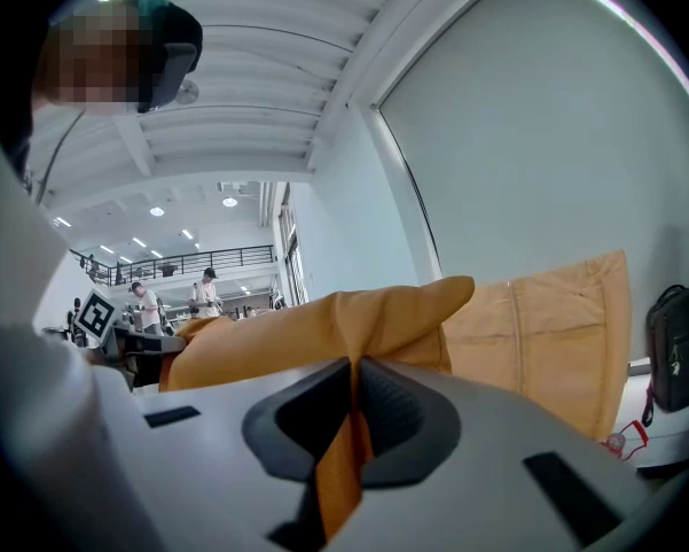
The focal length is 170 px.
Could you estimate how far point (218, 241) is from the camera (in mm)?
5313

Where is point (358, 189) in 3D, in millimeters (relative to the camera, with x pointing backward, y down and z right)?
(-1236, -662, 102)

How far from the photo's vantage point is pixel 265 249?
6.042 metres

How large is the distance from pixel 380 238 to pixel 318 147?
4.594 ft

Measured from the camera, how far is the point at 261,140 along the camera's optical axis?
1542 millimetres

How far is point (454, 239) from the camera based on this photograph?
0.832 metres

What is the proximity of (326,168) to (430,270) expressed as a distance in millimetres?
1536

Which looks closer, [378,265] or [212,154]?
[378,265]

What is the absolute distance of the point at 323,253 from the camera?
80.12 inches

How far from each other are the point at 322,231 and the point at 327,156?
2.739 ft

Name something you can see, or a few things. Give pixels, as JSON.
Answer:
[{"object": "black backpack", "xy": [676, 349]}, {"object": "pillow", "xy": [316, 328]}]

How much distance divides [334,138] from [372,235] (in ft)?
3.868

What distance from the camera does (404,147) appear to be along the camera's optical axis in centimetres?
99.0

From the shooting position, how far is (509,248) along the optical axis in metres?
0.588

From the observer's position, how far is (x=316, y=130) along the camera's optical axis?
1.527 metres

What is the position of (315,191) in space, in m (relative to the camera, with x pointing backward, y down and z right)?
(-2.025, -1.065, -0.368)

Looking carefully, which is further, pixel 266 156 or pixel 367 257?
pixel 266 156

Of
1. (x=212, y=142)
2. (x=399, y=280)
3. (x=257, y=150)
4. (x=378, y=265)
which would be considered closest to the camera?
(x=399, y=280)
